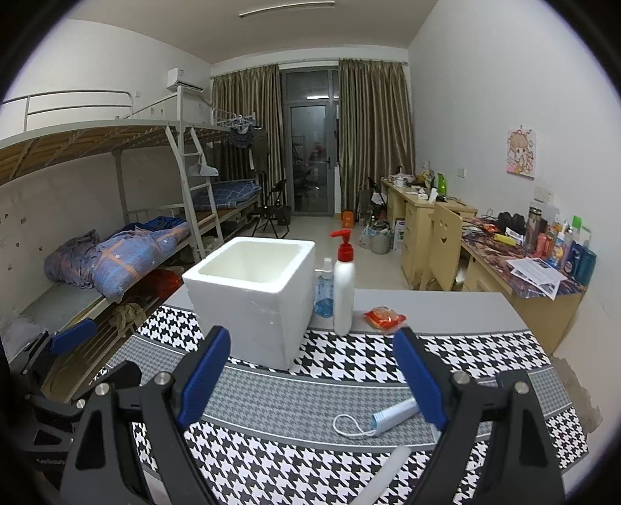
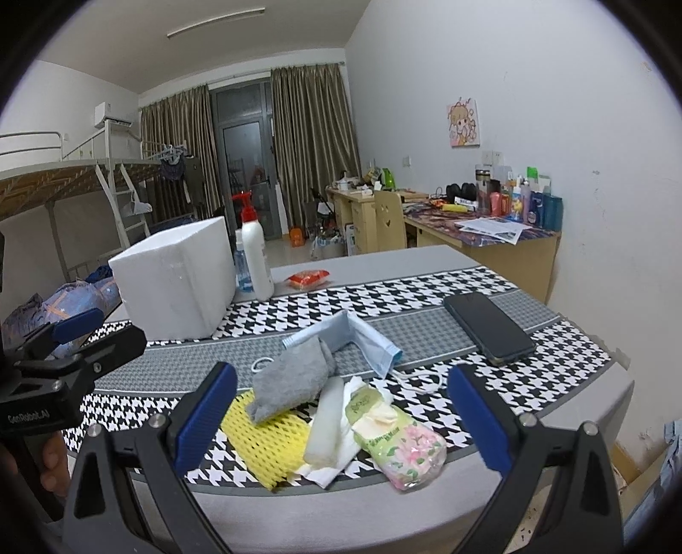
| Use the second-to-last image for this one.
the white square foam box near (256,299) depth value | 0.3 m. |
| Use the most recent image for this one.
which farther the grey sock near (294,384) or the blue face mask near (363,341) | The blue face mask. |
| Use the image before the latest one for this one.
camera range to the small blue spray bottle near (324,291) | 0.5 m. |
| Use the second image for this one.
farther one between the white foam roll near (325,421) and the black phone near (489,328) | The black phone. |
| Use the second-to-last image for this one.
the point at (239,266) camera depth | 0.5 m. |
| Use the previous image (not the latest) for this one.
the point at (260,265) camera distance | 0.5 m. |
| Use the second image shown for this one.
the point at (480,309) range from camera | 0.4 m. |
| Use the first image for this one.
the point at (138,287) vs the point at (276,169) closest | The point at (138,287). |
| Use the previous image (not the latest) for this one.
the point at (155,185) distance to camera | 2.4 m. |
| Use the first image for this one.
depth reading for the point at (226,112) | 2.9 m. |
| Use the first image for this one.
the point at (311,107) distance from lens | 3.3 m. |
